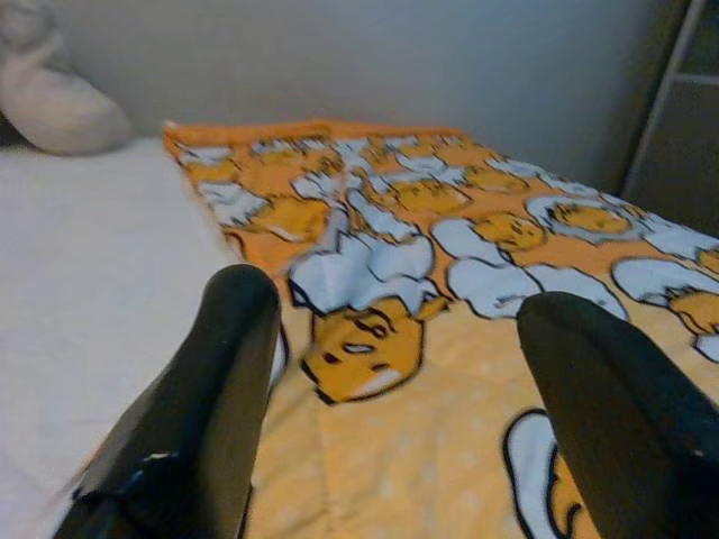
Estimate the distance that separates the spot at (690, 246) and the spot at (528, 511). Give it in centimetres. 54.6 cm
How far from the camera would you say the spot at (270, 220) is in centimetres? 62.4 cm
Work out how far the spot at (699, 258) is from the spot at (270, 220). Give it in centimetres. 56.8 cm
How far is the spot at (694, 248) located from the spot at (638, 398) in centimetres? 69.8 cm
Would the spot at (32, 106) be farther from the viewpoint than the spot at (690, 246)? Answer yes or no. yes
How far away from the viewer does the spot at (528, 511) sit in centimetres? 26.0 cm
From where this photo was taken, how far away is the spot at (638, 398) in centimetres? 6.7 cm
